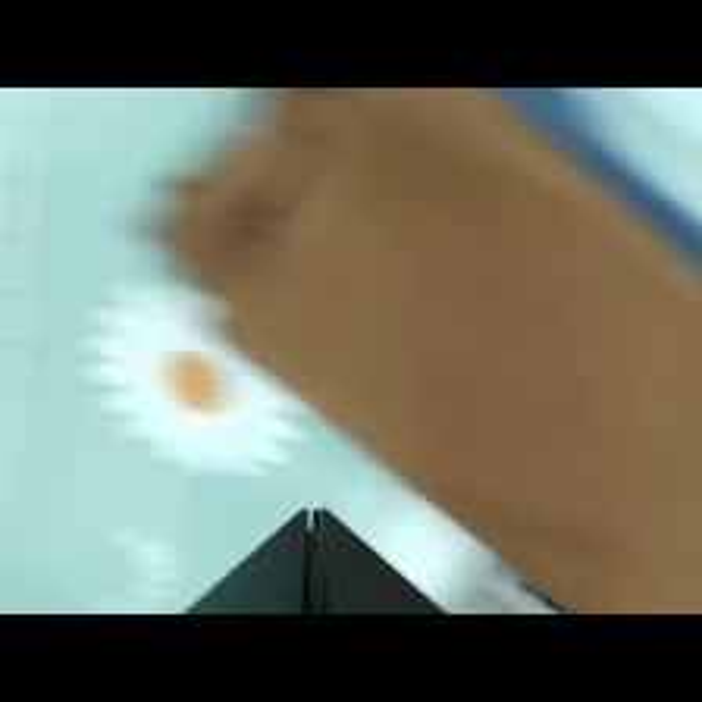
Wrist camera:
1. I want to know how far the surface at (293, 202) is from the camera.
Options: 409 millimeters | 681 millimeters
409 millimeters
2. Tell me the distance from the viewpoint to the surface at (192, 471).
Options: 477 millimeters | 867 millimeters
477 millimeters
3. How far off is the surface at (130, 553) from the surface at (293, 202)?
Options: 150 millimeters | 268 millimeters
268 millimeters
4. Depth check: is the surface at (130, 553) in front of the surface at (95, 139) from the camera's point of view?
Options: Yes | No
No
